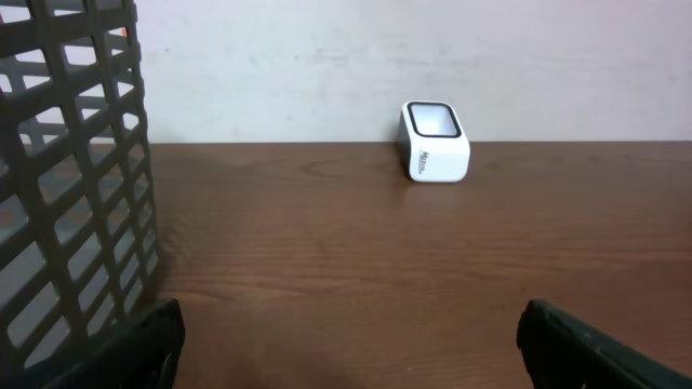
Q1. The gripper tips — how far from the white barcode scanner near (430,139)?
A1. 17.3in

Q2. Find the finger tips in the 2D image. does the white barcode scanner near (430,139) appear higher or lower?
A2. higher

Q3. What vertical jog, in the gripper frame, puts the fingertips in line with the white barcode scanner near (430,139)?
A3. 3.1in down

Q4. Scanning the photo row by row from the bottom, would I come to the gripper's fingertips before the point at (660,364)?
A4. no

